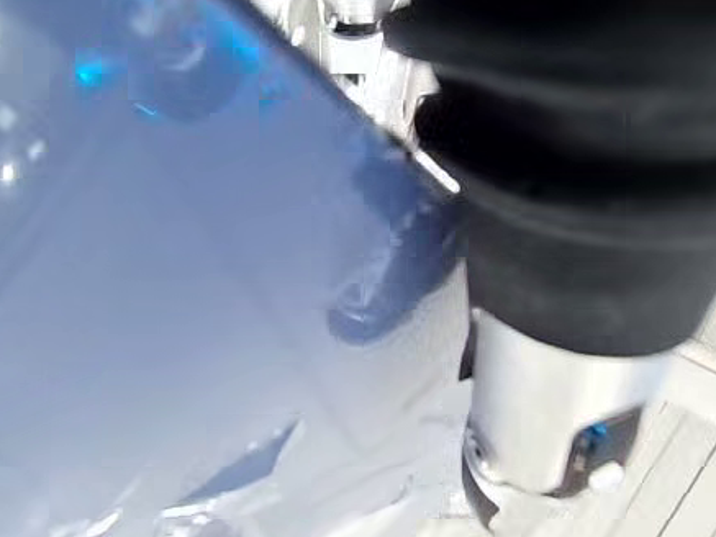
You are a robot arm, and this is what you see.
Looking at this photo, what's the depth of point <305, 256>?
7.2 centimetres

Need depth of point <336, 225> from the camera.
7.1 centimetres

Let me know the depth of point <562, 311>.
6.9 centimetres

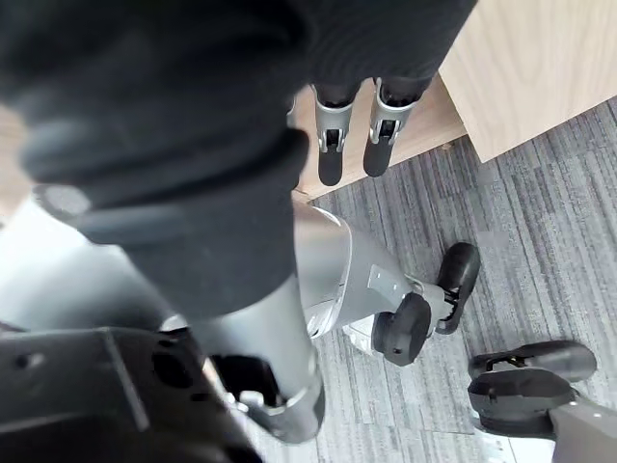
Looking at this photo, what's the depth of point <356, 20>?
5.6 centimetres

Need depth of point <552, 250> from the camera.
51.3 centimetres

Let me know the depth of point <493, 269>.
56.6 centimetres

